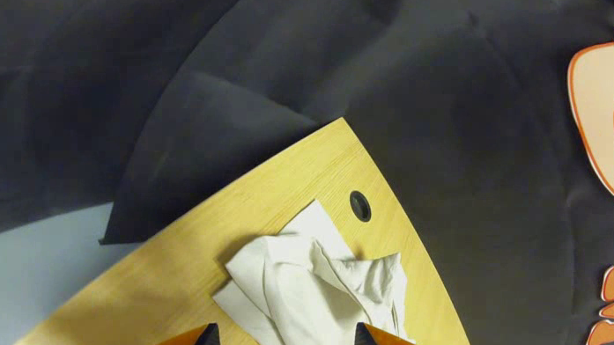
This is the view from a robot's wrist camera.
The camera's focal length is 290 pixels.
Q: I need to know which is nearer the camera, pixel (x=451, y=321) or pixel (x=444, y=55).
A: pixel (x=444, y=55)
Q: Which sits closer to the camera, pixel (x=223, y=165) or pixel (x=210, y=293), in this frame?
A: pixel (x=210, y=293)
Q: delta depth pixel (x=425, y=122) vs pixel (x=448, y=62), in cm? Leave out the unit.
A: 7.1
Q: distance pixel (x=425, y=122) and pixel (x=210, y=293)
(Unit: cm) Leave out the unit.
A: 45.2
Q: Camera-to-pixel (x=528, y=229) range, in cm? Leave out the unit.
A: 42.0
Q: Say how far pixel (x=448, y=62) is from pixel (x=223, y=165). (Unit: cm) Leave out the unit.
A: 48.7
